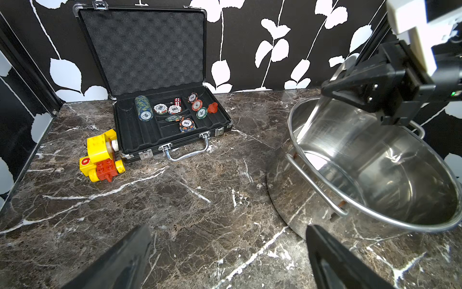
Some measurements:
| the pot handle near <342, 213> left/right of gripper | right |
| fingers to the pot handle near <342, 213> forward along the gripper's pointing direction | 8.9 centimeters |
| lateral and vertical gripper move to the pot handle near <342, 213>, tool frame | 15.4 centimeters to the right; 9.0 centimeters down |
